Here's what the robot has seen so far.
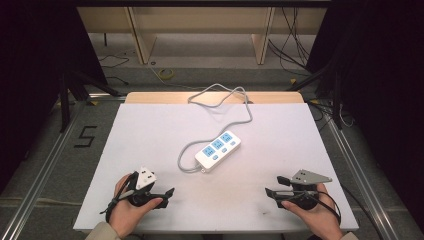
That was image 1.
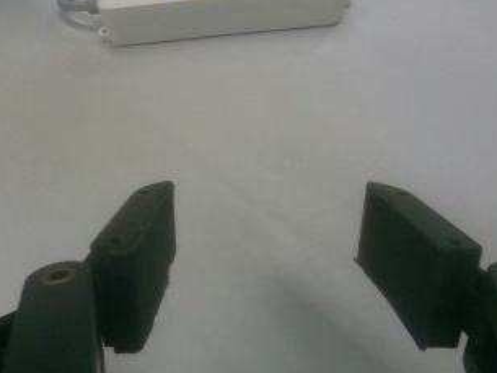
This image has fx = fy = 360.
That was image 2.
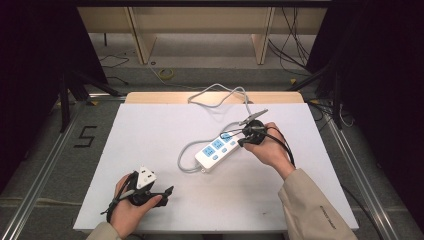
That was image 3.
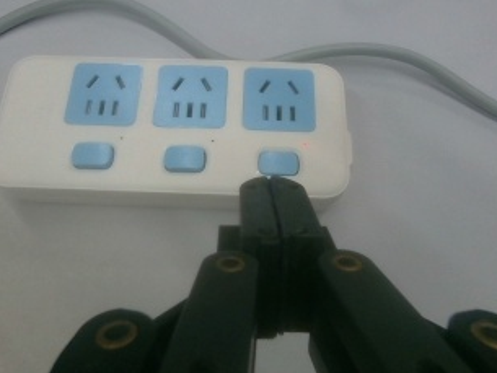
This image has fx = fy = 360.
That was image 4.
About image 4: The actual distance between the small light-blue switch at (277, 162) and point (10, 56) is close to 17.7 cm.
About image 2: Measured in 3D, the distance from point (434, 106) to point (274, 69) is 9.3 cm.
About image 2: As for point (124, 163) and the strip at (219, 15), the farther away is the strip at (219, 15).
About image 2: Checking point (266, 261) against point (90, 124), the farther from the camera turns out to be point (90, 124).
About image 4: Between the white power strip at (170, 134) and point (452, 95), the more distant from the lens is point (452, 95).
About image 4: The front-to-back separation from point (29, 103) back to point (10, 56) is 4.1 cm.
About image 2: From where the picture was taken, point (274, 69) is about 21.9 cm away.
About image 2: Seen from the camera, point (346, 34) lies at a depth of 23.6 cm.
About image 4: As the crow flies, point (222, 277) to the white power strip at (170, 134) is 10.9 cm.
